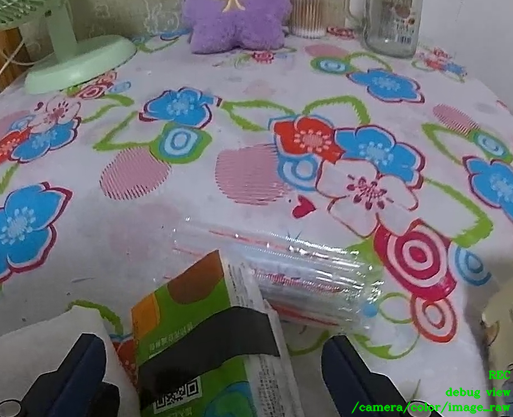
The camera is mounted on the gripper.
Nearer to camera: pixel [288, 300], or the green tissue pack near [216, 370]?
The green tissue pack near [216, 370]

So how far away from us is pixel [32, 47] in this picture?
48.0 cm

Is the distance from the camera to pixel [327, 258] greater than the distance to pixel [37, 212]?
No

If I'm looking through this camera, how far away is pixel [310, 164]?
23.2 cm

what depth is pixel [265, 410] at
8.6 cm

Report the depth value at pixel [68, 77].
37.0 cm

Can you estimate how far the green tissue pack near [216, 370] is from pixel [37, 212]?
18.7 cm

